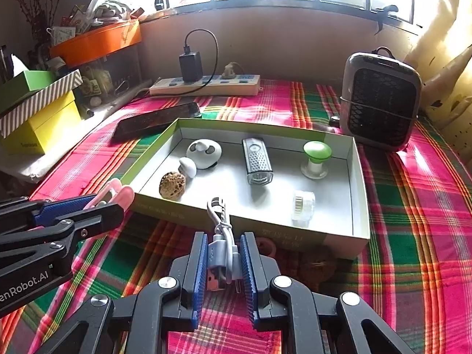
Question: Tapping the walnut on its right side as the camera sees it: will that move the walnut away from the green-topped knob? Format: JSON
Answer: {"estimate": "yes"}

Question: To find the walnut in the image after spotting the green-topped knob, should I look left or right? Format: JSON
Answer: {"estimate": "left"}

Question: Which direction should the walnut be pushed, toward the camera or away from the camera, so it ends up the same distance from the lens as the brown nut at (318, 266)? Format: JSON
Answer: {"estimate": "toward the camera"}

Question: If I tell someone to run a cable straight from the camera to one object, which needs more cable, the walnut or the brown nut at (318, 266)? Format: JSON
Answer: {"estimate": "the walnut"}

